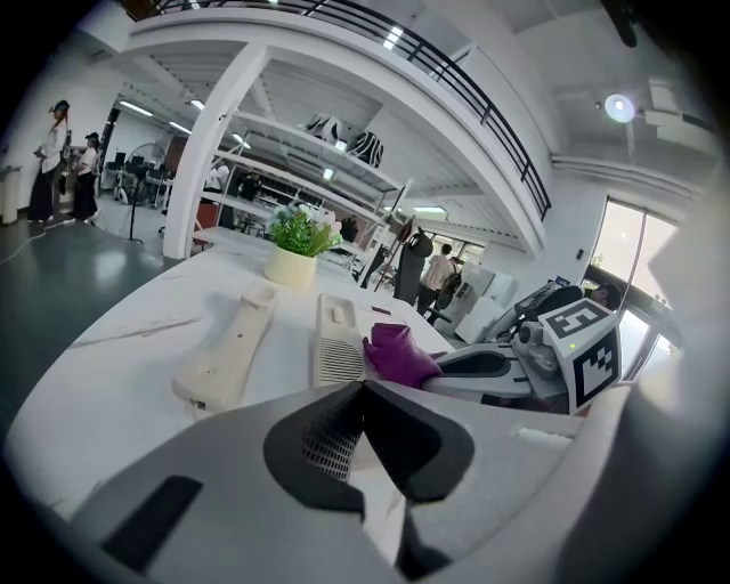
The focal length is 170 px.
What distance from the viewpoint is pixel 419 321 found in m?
0.556

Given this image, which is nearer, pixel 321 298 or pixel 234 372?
pixel 234 372

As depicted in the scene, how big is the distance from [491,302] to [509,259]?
3.733 feet

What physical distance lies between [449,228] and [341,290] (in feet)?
16.608

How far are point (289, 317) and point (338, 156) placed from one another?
72.35 inches

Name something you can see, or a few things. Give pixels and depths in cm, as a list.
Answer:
- handset (227, 349): 14.8 cm

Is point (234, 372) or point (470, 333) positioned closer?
point (234, 372)

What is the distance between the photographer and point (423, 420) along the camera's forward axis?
66mm

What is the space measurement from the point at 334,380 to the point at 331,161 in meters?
2.241

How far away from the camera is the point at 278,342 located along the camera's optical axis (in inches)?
8.65

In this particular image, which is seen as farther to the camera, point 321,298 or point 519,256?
point 519,256

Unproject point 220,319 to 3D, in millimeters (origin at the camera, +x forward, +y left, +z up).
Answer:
(199, 196, -36)

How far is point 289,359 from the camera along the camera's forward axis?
20.3 centimetres

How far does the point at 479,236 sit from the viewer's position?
12.211 feet

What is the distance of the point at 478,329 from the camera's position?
3.057m

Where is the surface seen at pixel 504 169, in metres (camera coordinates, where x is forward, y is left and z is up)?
(1.571, -1.870, 1.633)

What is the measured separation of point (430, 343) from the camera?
43.0cm

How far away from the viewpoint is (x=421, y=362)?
0.166 meters
